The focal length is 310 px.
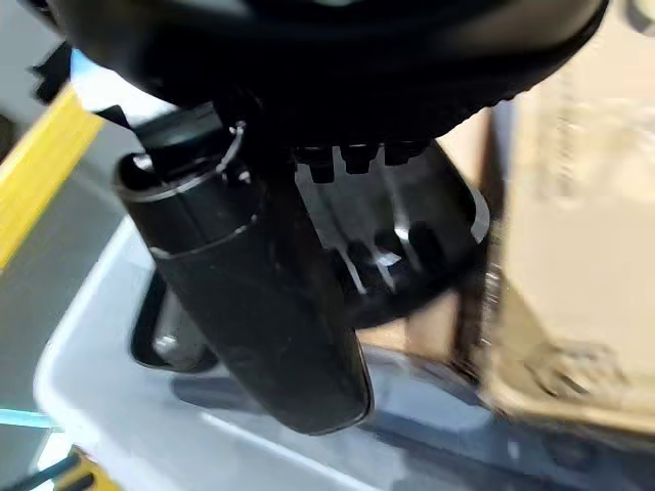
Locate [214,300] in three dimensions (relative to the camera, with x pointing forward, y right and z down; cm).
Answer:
(7.0, -2.5, 1.0)

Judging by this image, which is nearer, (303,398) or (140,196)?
(140,196)

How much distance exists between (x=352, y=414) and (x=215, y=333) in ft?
0.177

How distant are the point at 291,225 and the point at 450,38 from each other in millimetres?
45

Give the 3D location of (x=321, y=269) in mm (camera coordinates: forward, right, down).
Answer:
(83, -1, 4)

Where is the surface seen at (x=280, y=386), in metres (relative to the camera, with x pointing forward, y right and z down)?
(0.087, -0.013, 0.037)

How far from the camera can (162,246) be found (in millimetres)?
63

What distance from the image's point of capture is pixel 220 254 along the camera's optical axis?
64 millimetres

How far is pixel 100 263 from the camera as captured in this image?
33.6cm

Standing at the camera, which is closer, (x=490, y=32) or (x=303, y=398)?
(x=490, y=32)

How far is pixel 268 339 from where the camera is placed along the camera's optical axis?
79mm

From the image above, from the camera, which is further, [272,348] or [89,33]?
[272,348]

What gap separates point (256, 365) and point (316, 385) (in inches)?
0.76

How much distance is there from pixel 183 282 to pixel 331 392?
0.054 m

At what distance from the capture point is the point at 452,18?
4.5cm

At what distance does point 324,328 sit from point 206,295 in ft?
0.104

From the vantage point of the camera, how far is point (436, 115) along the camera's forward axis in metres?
0.063

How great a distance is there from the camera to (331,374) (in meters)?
0.090

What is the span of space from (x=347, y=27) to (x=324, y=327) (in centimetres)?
6.5

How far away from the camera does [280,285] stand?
7.3 centimetres

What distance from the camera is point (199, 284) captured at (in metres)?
0.068
